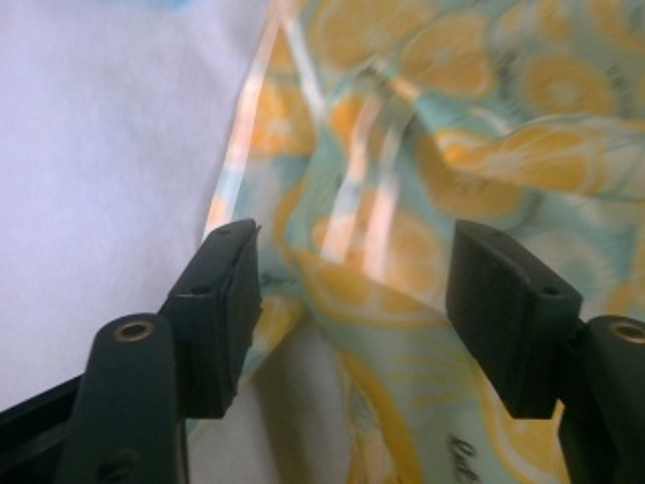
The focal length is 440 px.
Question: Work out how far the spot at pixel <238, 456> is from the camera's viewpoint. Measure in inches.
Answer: approximately 4.5 in

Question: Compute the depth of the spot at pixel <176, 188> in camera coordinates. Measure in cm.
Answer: approximately 14.6 cm

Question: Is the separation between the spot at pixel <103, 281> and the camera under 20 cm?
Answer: yes

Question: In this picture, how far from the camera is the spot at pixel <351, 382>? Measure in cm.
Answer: approximately 11.3 cm

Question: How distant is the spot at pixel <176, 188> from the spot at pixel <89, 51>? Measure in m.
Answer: approximately 0.069 m

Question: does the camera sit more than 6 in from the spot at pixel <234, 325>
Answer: no

